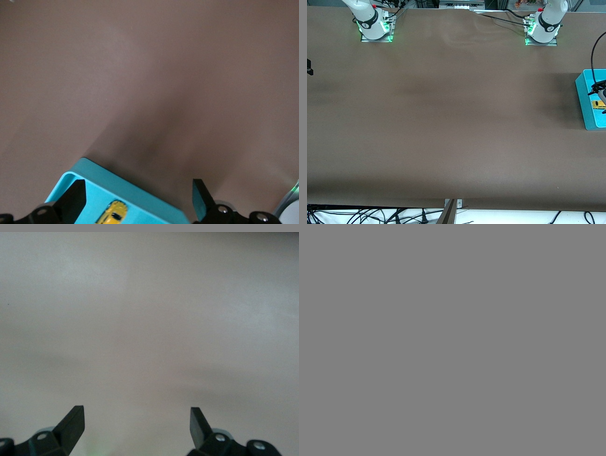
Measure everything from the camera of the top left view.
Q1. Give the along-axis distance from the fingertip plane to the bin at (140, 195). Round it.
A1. 9 inches.

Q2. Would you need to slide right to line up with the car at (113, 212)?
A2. No.

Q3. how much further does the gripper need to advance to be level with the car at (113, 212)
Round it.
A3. 10 inches.

